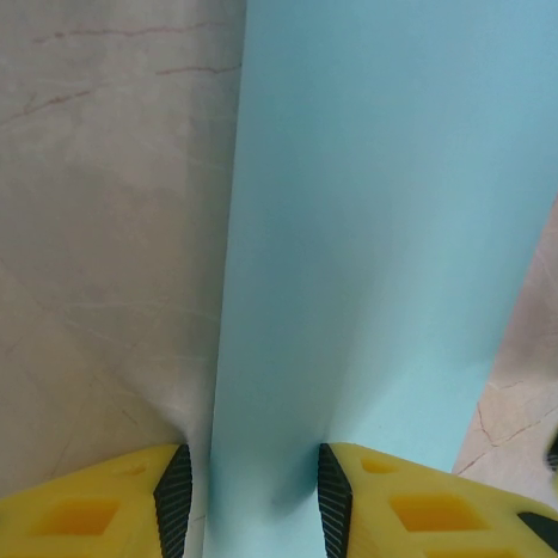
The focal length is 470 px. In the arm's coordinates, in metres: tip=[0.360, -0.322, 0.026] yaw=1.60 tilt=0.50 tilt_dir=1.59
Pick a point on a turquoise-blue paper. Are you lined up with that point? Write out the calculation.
Turquoise-blue paper: pixel (408, 128)
Spot straight below the gripper: (241, 450)
Gap right in the image ≈ 0.034 m
Gap up in the image ≈ 0.061 m
Image right, in the arm's axes = (cos(yaw), sin(yaw)) = (cos(1.60), sin(1.60)) = (-0.029, 1.000)
Image up, in the arm's axes = (-sin(yaw), cos(yaw)) = (-1.000, -0.029)
Move = gap right × image right + gap up × image up = 0.034 × (-0.029, 1.000) + 0.061 × (-1.000, -0.029) = (-0.062, 0.032) m
Goal = tip + move = (0.360, -0.322) + (-0.062, 0.032) = (0.298, -0.290) m
Length of the move = √((-0.062)² + 0.032²) = 0.070 m
Lined up (within 0.02 m)? 0.070 ≥ 0.02, so no
